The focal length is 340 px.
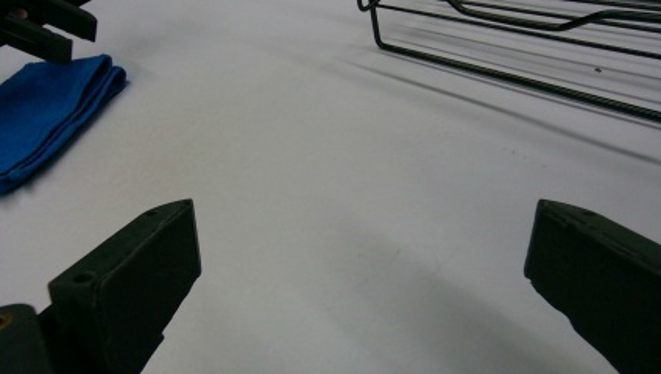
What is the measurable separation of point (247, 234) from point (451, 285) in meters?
0.102

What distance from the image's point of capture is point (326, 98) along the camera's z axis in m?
0.232

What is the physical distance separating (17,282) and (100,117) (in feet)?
0.490

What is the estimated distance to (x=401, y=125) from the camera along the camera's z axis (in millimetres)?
201

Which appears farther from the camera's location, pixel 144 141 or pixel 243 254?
pixel 144 141

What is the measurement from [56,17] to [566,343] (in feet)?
1.389

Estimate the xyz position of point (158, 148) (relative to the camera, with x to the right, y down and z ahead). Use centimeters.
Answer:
(-12.3, -2.7, 24.3)

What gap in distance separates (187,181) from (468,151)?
0.549 ft

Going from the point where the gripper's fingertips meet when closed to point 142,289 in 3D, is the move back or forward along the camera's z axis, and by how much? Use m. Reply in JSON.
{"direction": "back", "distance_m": 0.046}

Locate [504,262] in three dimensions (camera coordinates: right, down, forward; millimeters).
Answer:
(72, 31, 140)

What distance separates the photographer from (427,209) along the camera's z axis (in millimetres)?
163

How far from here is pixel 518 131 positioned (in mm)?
179

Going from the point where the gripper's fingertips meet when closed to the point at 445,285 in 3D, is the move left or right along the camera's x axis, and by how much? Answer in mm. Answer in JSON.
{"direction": "right", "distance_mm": 39}

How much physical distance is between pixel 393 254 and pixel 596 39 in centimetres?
18.9

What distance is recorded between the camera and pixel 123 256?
0.063m

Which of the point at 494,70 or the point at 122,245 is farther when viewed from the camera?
the point at 494,70

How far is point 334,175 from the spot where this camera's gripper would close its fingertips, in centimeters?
7.8

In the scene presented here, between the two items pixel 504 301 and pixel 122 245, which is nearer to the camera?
pixel 122 245

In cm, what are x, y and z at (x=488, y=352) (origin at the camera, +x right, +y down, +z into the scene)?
(5.7, 6.0, 12.1)

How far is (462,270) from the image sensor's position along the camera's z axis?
0.465 ft

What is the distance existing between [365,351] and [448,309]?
0.036 metres

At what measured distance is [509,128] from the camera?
0.182 metres

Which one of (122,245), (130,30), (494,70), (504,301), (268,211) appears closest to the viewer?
(122,245)

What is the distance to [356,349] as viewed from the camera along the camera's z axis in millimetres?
132

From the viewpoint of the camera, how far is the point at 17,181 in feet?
0.827

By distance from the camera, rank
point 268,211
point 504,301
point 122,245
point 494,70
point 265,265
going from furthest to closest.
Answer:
point 494,70 → point 268,211 → point 265,265 → point 504,301 → point 122,245

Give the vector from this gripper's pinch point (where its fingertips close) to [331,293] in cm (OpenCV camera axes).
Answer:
(-0.8, 4.0, 3.6)
